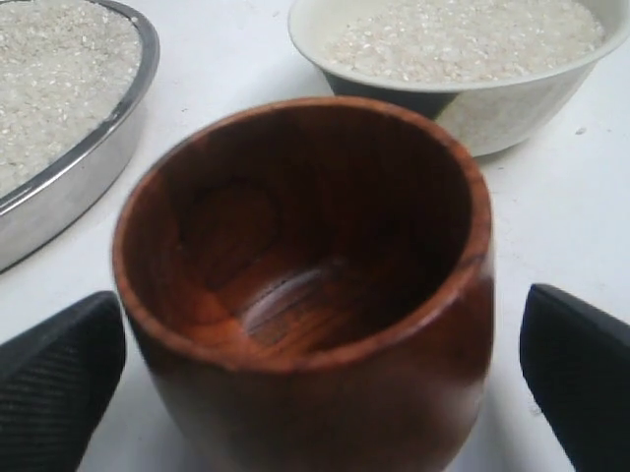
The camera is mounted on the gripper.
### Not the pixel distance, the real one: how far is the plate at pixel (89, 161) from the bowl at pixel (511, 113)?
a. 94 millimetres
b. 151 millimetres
b

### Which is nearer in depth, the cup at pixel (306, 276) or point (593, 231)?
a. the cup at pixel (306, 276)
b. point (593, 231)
a

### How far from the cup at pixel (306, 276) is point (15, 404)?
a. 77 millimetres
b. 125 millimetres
a

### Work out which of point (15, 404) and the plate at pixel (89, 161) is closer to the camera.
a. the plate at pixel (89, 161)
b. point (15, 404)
b

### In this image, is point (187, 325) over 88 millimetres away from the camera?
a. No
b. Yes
b

